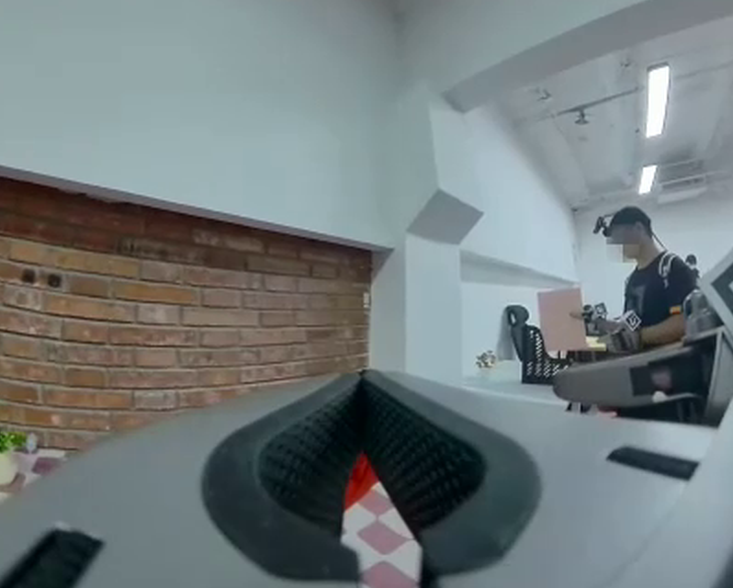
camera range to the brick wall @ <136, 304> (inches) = 24.3
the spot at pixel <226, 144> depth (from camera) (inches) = 24.8
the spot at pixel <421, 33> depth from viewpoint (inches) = 41.8
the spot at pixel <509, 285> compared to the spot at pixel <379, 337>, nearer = spot at pixel <379, 337>
